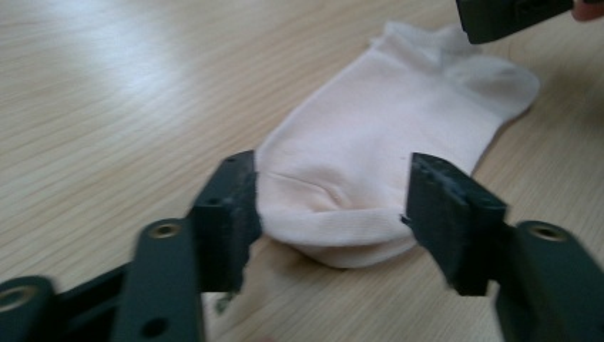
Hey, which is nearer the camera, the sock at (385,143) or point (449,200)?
point (449,200)
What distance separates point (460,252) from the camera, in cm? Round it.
around 7 centimetres
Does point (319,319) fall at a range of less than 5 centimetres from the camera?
no
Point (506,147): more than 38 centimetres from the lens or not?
no
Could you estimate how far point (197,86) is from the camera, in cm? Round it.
around 17 centimetres
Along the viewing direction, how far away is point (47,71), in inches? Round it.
around 7 inches
